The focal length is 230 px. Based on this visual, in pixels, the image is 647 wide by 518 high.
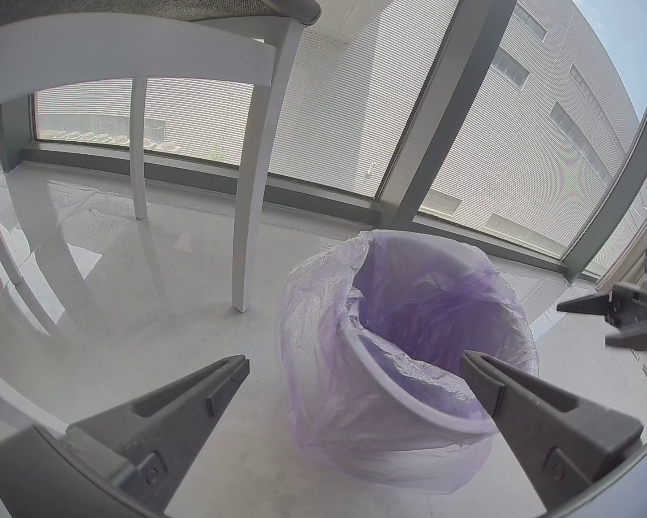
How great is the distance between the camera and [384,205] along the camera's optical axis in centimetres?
70.1

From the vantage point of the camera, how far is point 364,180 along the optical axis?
2.380ft

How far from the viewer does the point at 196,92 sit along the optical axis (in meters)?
0.518

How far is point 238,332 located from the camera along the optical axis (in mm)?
367

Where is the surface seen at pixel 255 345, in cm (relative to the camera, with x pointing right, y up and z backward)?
(-11.0, -13.8, -35.8)

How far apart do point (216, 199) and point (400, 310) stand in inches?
22.82

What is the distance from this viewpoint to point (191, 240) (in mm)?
484

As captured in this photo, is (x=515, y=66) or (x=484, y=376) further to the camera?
(x=515, y=66)

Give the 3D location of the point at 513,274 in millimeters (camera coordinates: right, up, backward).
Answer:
(842, -82, -836)

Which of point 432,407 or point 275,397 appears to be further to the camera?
point 275,397

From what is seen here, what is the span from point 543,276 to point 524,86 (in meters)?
0.977

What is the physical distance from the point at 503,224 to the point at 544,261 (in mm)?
462

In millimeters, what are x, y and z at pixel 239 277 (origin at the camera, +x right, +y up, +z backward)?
(-121, -27, -331)

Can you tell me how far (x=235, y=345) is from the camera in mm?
350

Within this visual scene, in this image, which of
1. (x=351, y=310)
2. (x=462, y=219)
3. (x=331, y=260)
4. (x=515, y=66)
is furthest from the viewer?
(x=462, y=219)

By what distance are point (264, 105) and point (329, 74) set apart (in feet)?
1.582

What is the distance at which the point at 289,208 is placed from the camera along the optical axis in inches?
27.16

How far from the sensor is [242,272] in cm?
32.4

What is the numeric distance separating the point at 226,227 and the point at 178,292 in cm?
21.4

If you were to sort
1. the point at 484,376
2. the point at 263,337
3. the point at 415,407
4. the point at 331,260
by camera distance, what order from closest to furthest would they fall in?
1. the point at 484,376
2. the point at 415,407
3. the point at 331,260
4. the point at 263,337

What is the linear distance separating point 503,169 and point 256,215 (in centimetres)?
92.5

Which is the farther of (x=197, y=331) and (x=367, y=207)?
(x=367, y=207)

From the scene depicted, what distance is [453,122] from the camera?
464 mm
